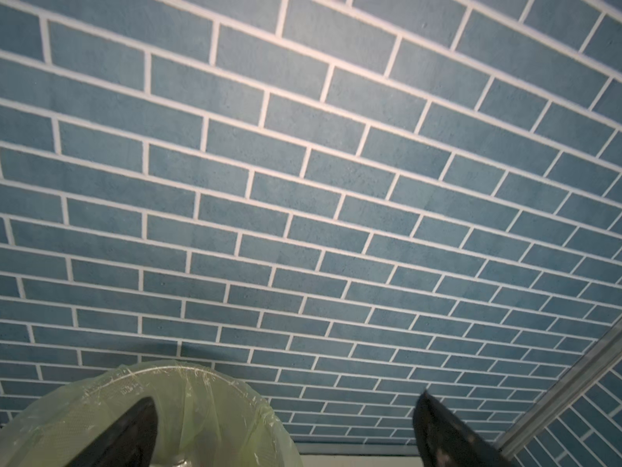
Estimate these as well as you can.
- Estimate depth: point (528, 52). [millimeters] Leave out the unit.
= 345
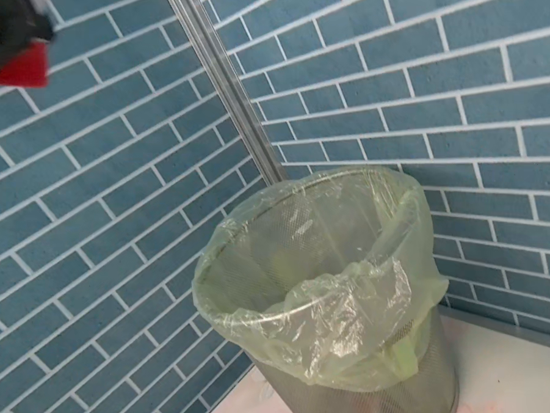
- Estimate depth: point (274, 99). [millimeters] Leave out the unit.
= 736
